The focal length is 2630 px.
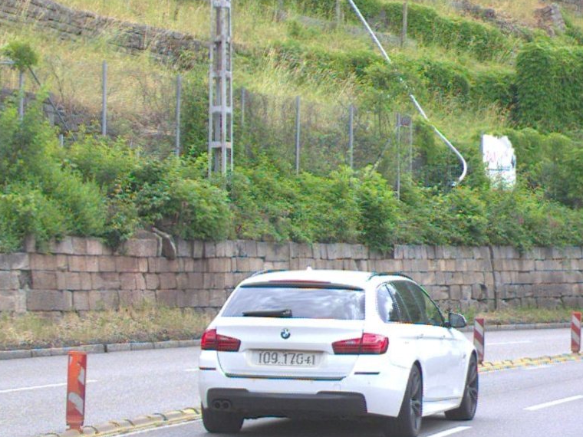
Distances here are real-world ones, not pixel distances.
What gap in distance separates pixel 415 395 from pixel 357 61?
1624 inches

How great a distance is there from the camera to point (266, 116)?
49801 millimetres

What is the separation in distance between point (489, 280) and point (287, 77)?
7468 millimetres

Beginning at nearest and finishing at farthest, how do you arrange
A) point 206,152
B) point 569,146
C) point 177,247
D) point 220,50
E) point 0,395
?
point 0,395, point 177,247, point 206,152, point 220,50, point 569,146

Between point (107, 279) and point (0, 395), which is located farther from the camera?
point (107, 279)

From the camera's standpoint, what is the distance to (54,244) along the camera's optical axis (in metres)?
39.7

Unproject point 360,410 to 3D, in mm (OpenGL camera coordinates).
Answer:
(571, -1567, -21573)

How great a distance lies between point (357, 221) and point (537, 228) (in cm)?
869

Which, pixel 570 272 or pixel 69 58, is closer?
pixel 69 58

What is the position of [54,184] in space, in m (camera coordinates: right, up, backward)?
(-3.63, 0.52, -40.65)

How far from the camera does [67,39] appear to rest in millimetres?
53598

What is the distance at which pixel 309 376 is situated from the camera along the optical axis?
21.5 metres

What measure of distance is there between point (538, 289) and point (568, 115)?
32.5 ft

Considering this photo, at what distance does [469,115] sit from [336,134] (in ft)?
44.2

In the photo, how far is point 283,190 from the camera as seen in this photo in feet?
160

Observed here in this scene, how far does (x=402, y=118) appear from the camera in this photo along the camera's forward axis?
2182 inches

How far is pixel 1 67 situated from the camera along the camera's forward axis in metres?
45.4

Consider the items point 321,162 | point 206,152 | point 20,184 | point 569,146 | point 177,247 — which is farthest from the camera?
point 569,146

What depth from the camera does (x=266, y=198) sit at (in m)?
47.7

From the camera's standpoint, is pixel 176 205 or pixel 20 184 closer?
pixel 20 184

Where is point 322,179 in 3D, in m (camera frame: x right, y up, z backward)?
(0.60, 0.75, -50.21)

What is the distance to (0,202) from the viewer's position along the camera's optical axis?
127ft

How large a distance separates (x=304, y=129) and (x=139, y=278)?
9.82 metres
